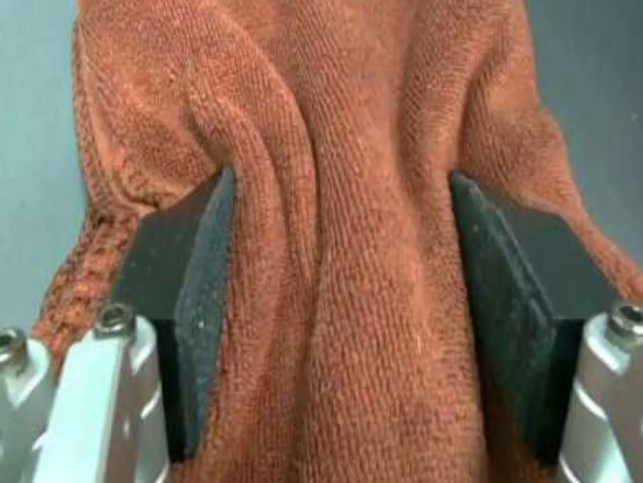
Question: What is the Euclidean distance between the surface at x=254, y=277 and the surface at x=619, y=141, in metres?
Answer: 0.108

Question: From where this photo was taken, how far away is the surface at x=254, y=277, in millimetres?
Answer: 108

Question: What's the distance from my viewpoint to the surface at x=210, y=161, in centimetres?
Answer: 12.2

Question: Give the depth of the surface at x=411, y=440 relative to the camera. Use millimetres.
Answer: 94

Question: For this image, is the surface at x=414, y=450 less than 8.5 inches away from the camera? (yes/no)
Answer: Yes

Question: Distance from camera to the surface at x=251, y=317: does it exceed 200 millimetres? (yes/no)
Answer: No

